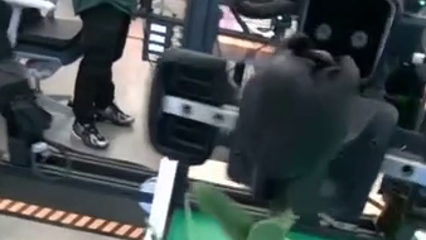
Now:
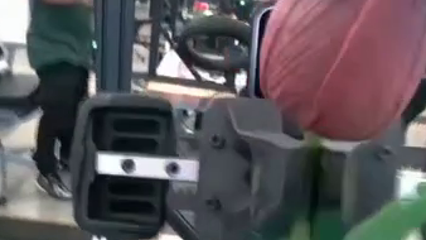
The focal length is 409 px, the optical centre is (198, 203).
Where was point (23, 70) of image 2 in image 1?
[66, 14]
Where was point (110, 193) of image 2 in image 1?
moved
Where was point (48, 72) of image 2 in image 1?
[91, 15]
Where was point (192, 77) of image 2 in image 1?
[240, 29]
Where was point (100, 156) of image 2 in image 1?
moved
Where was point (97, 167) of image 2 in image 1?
moved
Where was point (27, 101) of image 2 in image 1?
[68, 44]
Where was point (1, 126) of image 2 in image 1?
[42, 67]
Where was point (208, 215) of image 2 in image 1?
moved
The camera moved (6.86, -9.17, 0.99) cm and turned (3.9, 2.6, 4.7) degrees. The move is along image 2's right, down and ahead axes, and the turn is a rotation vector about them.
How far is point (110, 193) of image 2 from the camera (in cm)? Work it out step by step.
In image 1: it moved, so can't triangulate
Estimated depth ≈ 16.8 cm
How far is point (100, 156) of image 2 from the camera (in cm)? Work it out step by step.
In image 1: it moved, so can't triangulate
Estimated depth ≈ 16.2 cm
